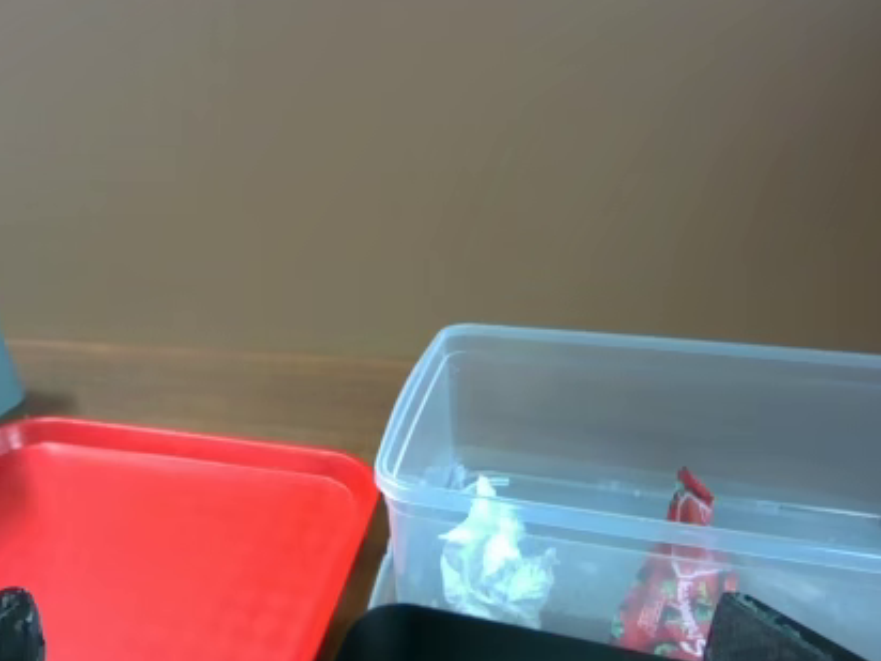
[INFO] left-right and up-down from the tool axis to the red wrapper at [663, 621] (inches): right: 4.5, down: 5.2
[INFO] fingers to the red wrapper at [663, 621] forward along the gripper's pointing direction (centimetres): 13.5
